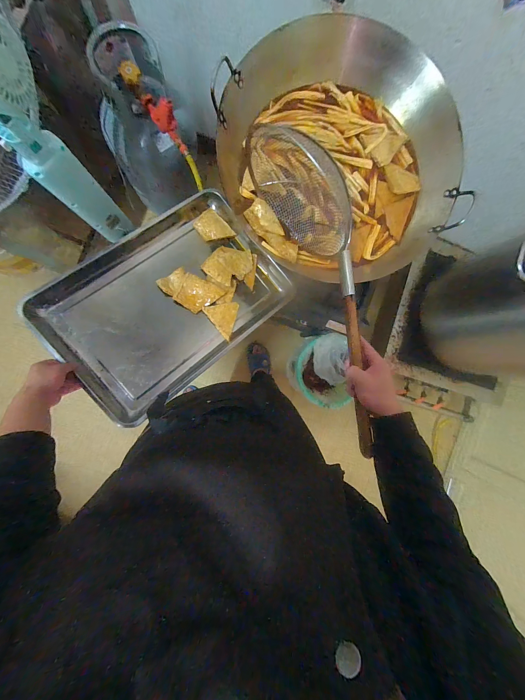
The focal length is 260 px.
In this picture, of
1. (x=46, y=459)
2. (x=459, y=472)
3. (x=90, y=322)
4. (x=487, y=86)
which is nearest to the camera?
(x=46, y=459)

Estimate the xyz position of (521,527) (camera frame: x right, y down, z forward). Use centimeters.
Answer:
(96.4, 66.2, 96.1)

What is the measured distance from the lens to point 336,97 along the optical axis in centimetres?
62.7

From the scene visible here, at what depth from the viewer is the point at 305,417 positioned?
1.24 meters

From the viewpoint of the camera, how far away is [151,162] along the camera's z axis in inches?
31.93

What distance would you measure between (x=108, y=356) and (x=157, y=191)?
1.992 ft

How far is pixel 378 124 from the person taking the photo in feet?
2.05

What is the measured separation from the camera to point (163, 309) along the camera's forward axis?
2.209 feet

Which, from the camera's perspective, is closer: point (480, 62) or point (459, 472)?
point (480, 62)

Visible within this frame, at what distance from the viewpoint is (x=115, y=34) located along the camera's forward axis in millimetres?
625

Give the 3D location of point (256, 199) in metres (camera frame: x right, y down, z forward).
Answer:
(-0.014, -0.360, 0.616)

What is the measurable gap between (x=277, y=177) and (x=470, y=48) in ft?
1.91

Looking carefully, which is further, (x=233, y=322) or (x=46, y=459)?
(x=233, y=322)

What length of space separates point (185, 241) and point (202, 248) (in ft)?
0.16

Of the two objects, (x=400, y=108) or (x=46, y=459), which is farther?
(x=400, y=108)

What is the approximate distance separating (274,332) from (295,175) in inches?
28.88

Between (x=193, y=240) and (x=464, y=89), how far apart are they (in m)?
0.83

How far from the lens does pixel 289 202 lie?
0.64 m

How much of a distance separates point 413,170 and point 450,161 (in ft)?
0.25

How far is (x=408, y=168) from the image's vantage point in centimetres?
64.7

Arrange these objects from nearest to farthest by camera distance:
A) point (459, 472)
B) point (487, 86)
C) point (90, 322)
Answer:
point (90, 322)
point (487, 86)
point (459, 472)

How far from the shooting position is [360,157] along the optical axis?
0.65 metres

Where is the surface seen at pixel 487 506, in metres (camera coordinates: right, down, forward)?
(0.940, 0.652, 1.079)
